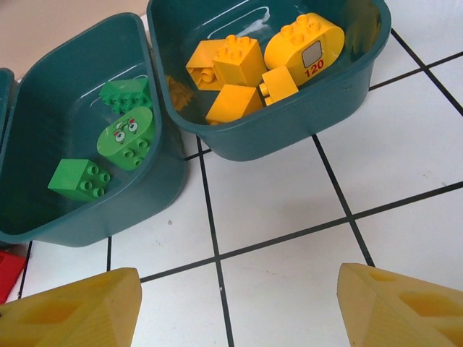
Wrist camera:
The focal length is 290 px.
If a caption for this image read 'the red lego at x=11, y=264 is on the right, the square yellow brick at x=239, y=61 is on the left', would the caption contain an error?
=> yes
In image terms, which way, left or right, should the gripper shift to go from the red lego at x=11, y=264 over to the square yellow brick at x=239, y=61?
=> right
